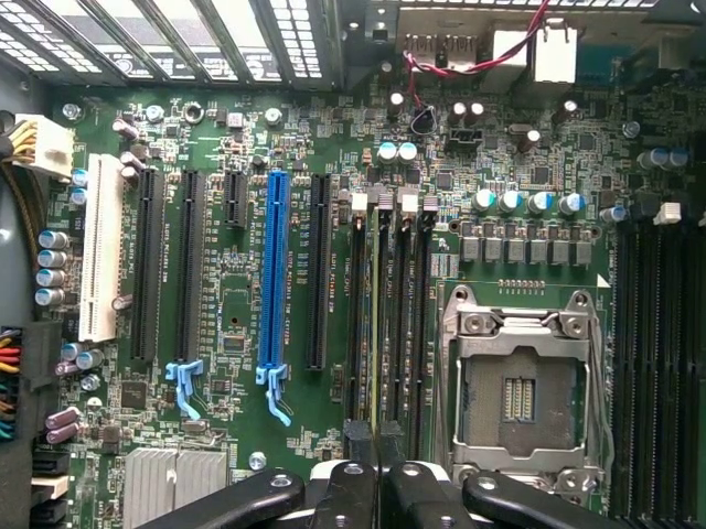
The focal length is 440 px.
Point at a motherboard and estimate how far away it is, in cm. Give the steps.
Pixel: (292, 269)
Endpoints: (43, 308), (693, 294)
Span in the image = √((693 - 43)² + (308 - 294)²) = 650 px
Actual span ≈ 30.9 cm
Depth = focal length × actual span / span in the image = 440 × 30.9 / 650 = 20.9 cm
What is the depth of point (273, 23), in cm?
15.5
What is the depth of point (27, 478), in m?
0.181
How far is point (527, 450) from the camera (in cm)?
19.9
